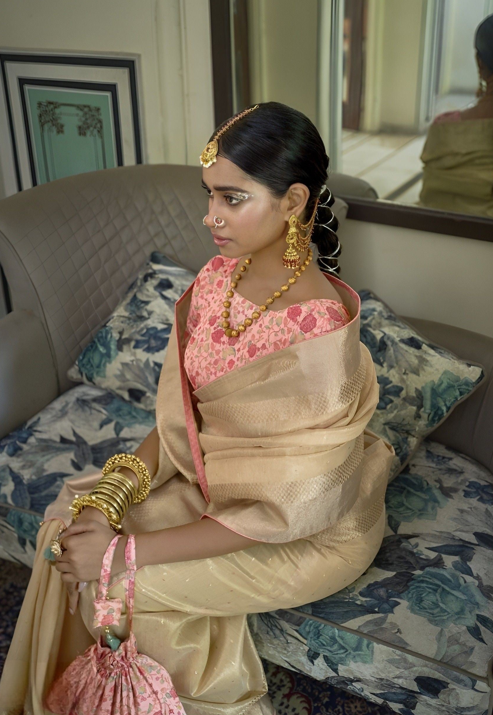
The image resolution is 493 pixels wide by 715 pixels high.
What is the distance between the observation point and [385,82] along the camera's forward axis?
2.02 meters

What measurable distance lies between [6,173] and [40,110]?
358mm

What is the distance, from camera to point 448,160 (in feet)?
6.55

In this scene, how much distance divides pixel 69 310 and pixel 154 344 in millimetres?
301

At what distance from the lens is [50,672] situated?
52.3 inches

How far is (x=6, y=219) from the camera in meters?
2.00

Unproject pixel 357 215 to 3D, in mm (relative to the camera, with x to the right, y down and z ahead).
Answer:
(360, -459, 2230)

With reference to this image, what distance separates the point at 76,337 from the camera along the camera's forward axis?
2.13 meters

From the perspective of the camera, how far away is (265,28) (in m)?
2.21

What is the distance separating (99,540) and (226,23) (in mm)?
1739

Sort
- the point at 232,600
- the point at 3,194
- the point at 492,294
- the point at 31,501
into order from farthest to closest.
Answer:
1. the point at 3,194
2. the point at 492,294
3. the point at 31,501
4. the point at 232,600

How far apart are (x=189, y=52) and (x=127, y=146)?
1.48ft

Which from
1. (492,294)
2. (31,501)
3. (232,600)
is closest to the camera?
(232,600)

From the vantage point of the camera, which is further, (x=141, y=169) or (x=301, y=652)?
(x=141, y=169)

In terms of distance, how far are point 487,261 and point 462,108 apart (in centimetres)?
44

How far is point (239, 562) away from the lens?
1.29m

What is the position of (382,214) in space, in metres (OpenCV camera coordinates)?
(0.43, -0.45, 2.18)

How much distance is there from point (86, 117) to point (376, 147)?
4.02 feet

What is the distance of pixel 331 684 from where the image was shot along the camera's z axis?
5.00ft

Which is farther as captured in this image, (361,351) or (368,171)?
(368,171)

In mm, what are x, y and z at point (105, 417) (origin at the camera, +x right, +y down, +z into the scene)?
(-410, 174, 2004)

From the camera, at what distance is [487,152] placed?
6.26 feet
